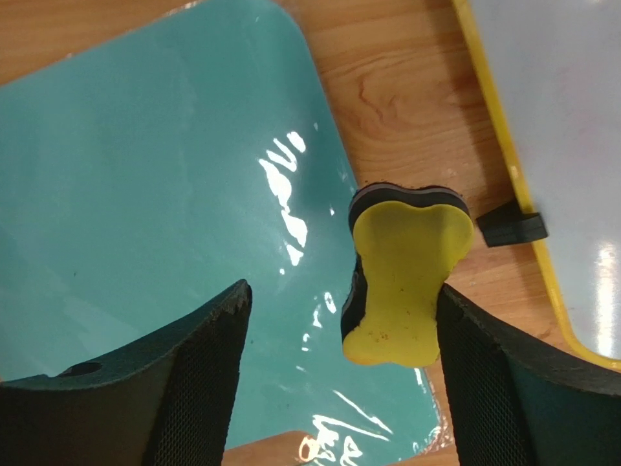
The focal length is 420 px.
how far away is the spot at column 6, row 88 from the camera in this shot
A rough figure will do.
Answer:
Approx. 9 inches.
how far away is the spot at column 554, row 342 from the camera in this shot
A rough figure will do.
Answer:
Approx. 10 inches.
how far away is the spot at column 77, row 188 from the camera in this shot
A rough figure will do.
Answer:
Approx. 10 inches.
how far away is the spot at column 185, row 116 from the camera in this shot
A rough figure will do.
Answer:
Approx. 9 inches.
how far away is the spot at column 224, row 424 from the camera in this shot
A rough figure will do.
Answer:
Approx. 5 inches.
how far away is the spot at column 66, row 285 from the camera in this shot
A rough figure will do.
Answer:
Approx. 10 inches.
